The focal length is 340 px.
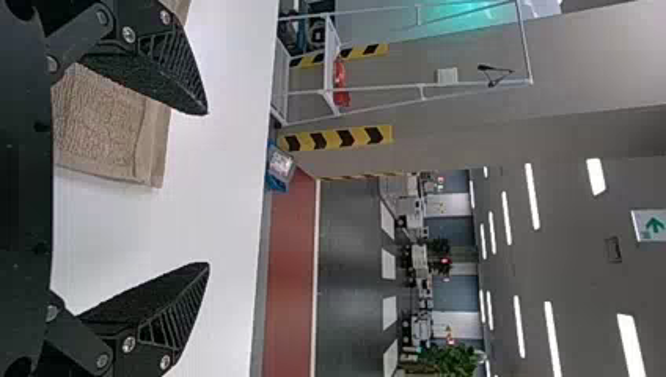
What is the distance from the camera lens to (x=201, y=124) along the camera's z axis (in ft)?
1.194

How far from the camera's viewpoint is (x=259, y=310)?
2.081 meters

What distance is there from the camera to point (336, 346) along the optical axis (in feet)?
11.735

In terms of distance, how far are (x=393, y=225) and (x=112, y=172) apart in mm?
8430

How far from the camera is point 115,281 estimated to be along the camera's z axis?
0.833 feet

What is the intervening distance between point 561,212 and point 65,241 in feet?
18.153

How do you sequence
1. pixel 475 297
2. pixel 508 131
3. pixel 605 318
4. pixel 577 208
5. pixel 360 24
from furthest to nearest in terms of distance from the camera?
1. pixel 475 297
2. pixel 577 208
3. pixel 605 318
4. pixel 360 24
5. pixel 508 131

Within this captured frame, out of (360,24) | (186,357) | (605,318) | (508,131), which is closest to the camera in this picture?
(186,357)

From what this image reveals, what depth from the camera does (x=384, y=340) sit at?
6.231 metres

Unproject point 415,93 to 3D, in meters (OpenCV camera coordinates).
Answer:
(0.494, -0.598, 2.177)

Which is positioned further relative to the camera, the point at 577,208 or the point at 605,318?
the point at 577,208

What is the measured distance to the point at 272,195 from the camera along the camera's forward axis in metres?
2.363

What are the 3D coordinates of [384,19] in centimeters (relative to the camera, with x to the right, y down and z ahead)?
(32.1, -116.9, 236.9)

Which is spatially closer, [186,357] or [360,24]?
[186,357]

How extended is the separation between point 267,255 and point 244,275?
1881 mm

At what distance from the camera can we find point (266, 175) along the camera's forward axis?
2.140m

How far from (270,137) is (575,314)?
179.55 inches

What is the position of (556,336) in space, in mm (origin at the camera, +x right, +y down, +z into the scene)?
(3295, 2259, 5088)

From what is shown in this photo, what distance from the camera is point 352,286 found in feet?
14.244

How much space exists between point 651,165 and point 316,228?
109.38 inches

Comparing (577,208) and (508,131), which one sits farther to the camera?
(577,208)

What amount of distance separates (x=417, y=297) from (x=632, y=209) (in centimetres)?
1047.3

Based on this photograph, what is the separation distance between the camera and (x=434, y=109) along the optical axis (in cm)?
209.7
